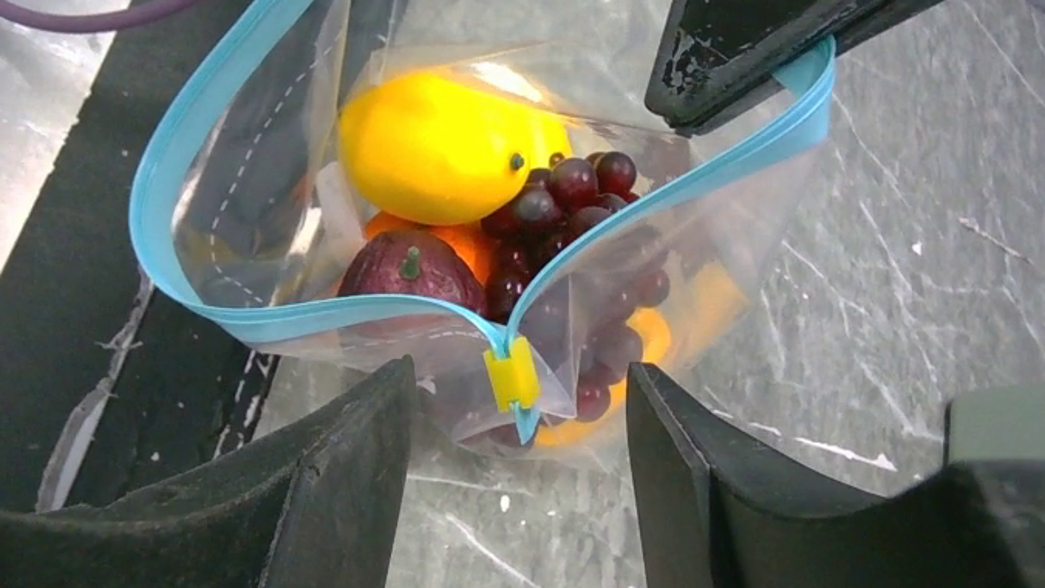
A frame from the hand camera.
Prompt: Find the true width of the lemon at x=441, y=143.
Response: 77 millimeters

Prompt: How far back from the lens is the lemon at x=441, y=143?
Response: 249 millimeters

